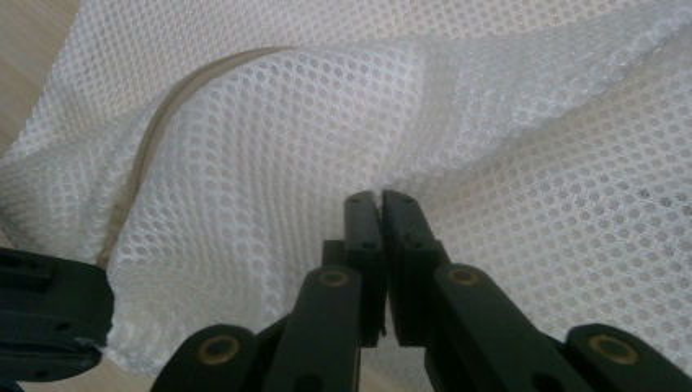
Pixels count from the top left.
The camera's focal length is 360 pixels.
**Along the viewing direction, how far away is point (555, 146)? Measure in cm. Leave out the unit.**
10.1

**Along the viewing direction, how far away is point (619, 28)? Measure in cm. Leave out the unit.**
9.5

**Along the viewing direction, how far away is point (529, 209)? Measure in cm. Leave out the unit.**
10.3

**Along the viewing direction, how far away is point (294, 62)? Measure in cm. Leave out the unit.**
9.5

**Along the viewing direction, how far away is point (49, 120)? Measure in cm. Leave out the unit.**
17.0

